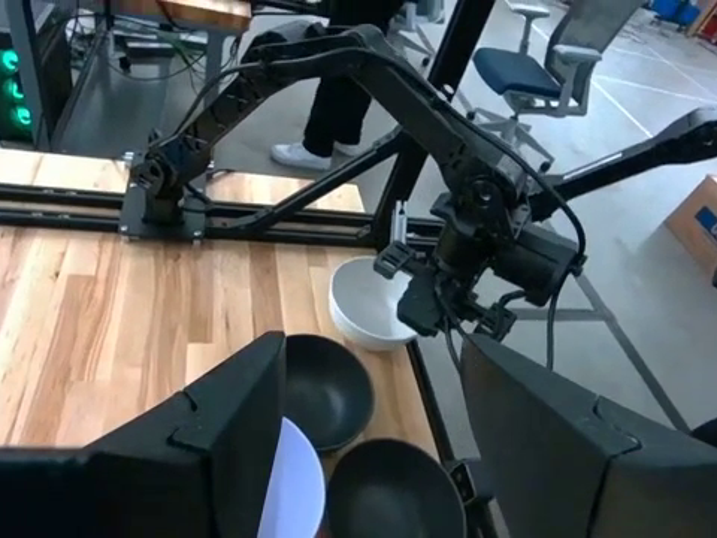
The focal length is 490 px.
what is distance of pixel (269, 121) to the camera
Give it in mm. roughly 2702 mm
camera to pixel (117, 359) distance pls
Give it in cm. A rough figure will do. roughly 60 cm
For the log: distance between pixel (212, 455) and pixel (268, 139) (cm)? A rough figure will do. roughly 264 cm
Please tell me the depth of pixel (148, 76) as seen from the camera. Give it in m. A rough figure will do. roughly 2.68 m
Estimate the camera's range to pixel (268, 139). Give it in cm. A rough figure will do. roughly 256 cm
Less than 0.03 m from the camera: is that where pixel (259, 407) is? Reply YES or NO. NO
